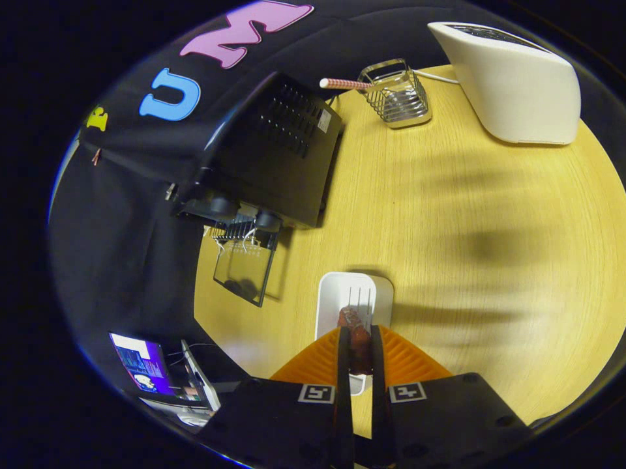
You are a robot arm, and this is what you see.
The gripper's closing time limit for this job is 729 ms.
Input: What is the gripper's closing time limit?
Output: The gripper's closing time limit is 729 ms.
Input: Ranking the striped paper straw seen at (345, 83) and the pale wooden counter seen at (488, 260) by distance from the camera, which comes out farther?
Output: the striped paper straw
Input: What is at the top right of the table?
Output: It is a white, rounded appliance that looks like a toaster.
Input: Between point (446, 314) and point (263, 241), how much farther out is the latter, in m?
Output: ~0.191 m
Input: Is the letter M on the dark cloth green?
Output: No, it's pink.
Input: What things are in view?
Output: A black toaster oven, a white appliance, a wire basket with a red and white handle, a white tray, a gripper, a computer screen and colored letters are in view on or around a wooden table.
